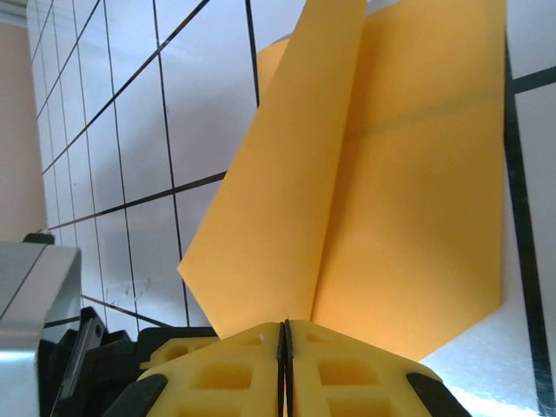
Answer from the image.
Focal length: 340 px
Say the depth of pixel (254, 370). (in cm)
6.7 cm
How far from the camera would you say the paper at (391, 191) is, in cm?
11.9 cm
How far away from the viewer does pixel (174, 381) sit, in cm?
6.2 cm
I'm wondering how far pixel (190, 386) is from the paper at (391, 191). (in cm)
8.8 cm
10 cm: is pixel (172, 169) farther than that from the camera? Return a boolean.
true
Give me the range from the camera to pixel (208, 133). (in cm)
20.0 cm
